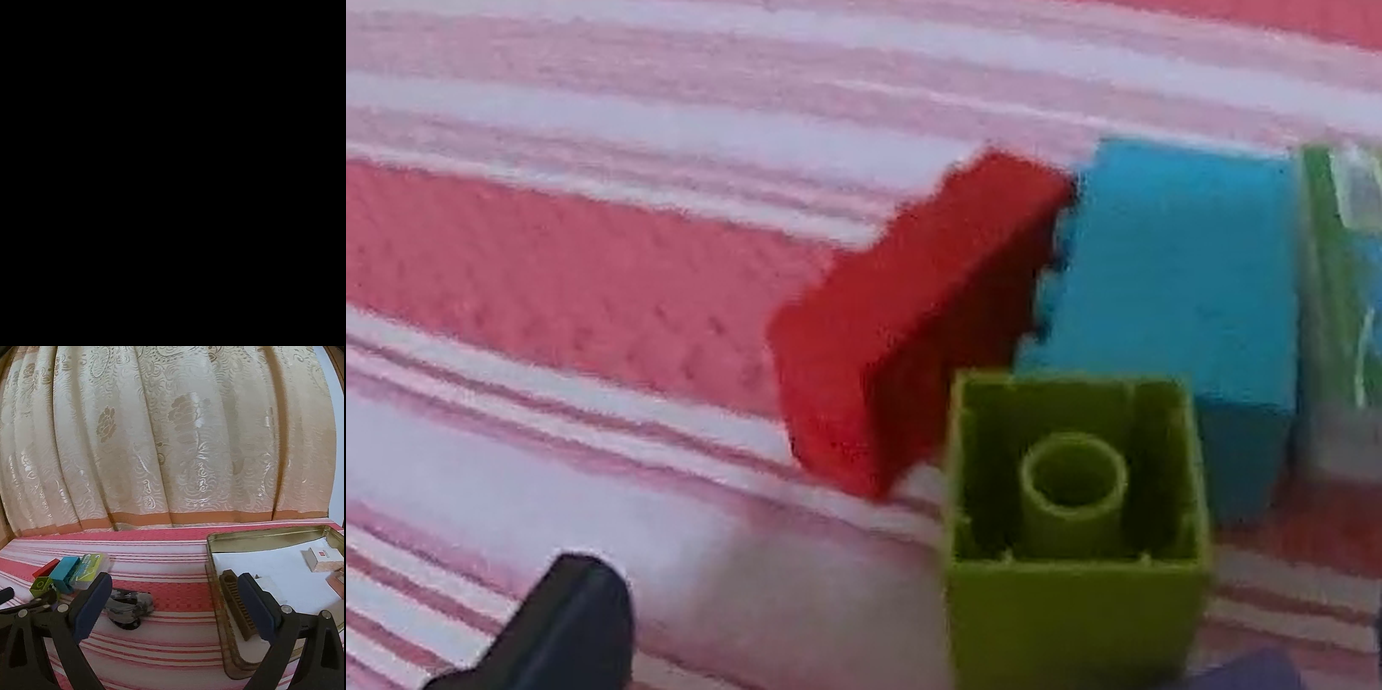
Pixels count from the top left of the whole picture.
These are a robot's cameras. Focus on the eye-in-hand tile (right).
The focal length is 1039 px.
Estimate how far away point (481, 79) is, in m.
0.283
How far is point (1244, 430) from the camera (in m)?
0.151
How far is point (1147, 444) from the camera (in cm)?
13.8
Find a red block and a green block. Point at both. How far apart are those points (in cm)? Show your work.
Red block: pixel (924, 341), depth: about 16.1 cm
Green block: pixel (1077, 544), depth: about 12.5 cm
Offset across the image: about 3.2 cm
Depth offset = 16.1 - 12.5 = 3.6 cm
Total distance = sqrt(offset across the image^2 + depth offset^2) = sqrt(3.2^2 + 3.6^2) = 4.8 cm
